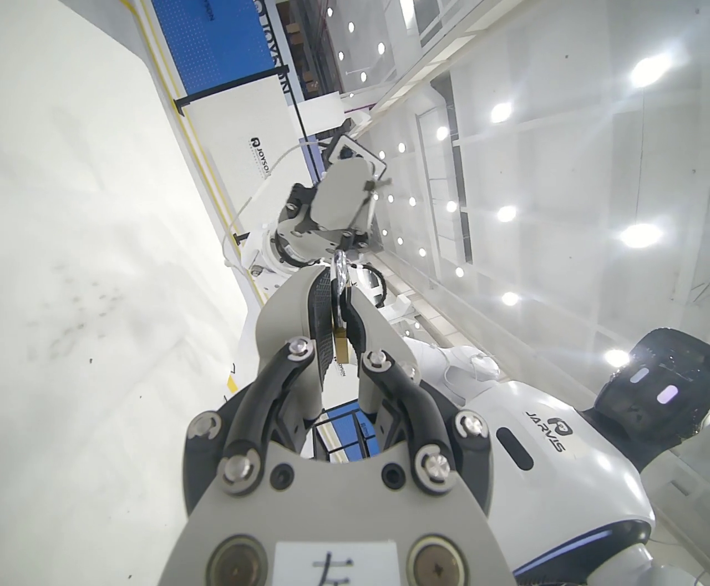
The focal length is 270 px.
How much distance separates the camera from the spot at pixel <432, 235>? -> From the viewpoint of this photo, the spot at pixel <432, 235> is 28.2 feet away.
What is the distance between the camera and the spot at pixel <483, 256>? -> Seen from the camera, the spot at pixel <483, 256> lies at a depth of 24.6 feet.
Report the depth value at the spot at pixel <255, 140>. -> The spot at pixel <255, 140> is at a depth of 9.2 feet.
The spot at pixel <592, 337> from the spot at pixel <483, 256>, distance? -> distance from the spot at pixel <592, 337> to the spot at pixel <483, 256> is roughly 10.4 feet
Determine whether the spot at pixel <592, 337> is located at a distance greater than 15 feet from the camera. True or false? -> True.
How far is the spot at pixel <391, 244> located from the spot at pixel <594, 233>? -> The segment joining the spot at pixel <391, 244> and the spot at pixel <594, 233> has a length of 20.4 feet.
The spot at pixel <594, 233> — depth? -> Looking through the camera, the spot at pixel <594, 233> is about 17.5 feet away.
